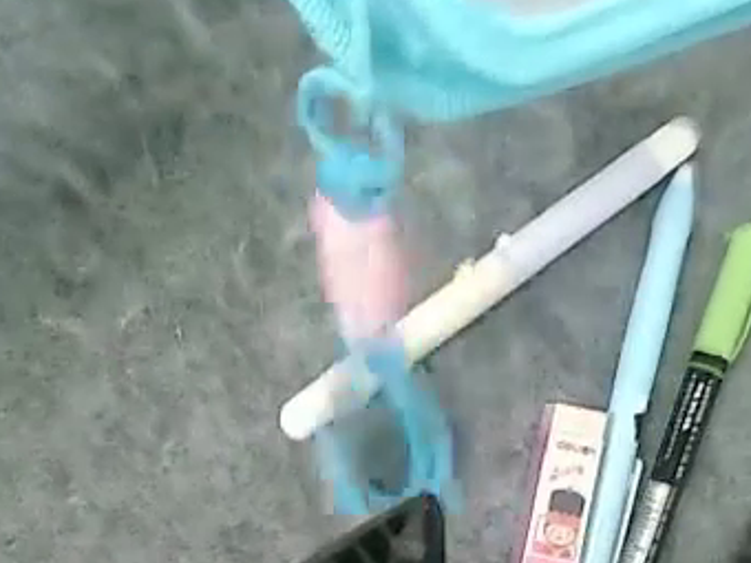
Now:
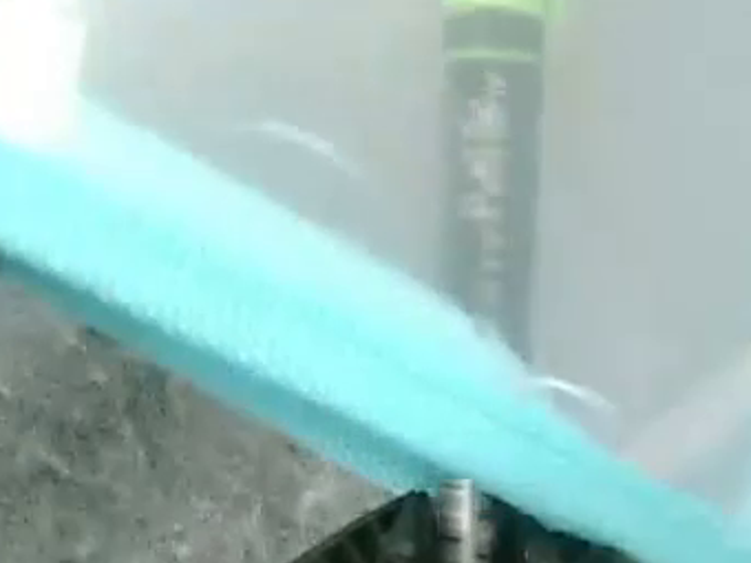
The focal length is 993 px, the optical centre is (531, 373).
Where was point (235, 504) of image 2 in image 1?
[223, 241]
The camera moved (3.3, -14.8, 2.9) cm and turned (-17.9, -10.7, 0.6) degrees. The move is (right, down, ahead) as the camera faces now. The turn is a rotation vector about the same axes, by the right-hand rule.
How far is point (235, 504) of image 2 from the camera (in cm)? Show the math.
Same point in image 1: (223, 241)
Lens distortion: small
Corrected for the turn = (223, 241) rotated by (17.9, 10.7, -0.6) degrees = (396, -85)
Parallax in y = -85 - 504 = -589 px
Pixels from centre = -85 - 373 = -458 px
Depth = (focal length × move down - pixels from centre × move ahead) / parallax = (993 × (-14.8) - (-458) × 2.9) / (-589) = (-14696.4 - (-1328.2)) / (-589) = -13368.2 / (-589) = 22.7 cm
